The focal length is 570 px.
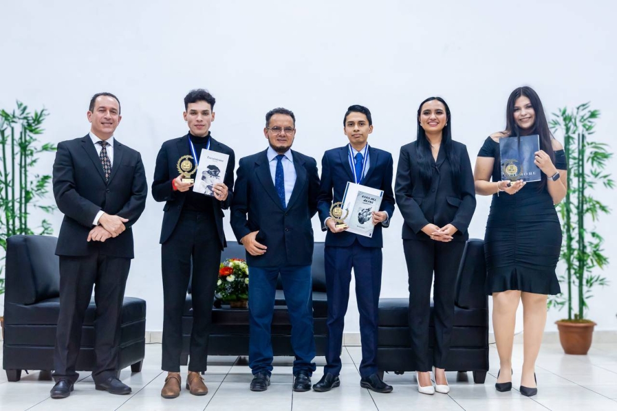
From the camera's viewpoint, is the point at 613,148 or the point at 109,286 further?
the point at 613,148

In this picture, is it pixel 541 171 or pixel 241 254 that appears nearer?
pixel 541 171

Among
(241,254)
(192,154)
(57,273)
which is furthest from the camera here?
(241,254)

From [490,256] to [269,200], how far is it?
1393 mm

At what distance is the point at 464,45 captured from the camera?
5.84 metres

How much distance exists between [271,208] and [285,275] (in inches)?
16.4

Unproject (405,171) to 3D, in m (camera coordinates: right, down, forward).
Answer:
(0.58, -0.20, 3.39)

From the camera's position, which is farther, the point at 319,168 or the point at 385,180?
the point at 319,168

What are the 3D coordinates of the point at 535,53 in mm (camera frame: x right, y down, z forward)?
(2332, -1564, 5855)

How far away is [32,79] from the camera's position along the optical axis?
5.76 metres

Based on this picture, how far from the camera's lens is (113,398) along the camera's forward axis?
3.19 meters

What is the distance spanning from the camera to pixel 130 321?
385 centimetres

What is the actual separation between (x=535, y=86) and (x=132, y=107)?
4112 millimetres

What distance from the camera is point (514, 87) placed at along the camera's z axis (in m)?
5.86

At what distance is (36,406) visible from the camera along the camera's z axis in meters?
3.00

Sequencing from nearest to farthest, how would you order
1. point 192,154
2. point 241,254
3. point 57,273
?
point 192,154
point 57,273
point 241,254

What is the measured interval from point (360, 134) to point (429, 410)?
159cm

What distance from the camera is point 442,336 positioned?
11.0 feet

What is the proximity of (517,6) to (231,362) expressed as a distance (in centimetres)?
451

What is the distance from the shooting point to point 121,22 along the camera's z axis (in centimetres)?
577

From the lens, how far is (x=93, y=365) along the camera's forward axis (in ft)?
11.8

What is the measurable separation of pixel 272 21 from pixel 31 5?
2.45m

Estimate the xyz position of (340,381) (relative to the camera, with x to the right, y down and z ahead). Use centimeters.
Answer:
(21, 116, 374)
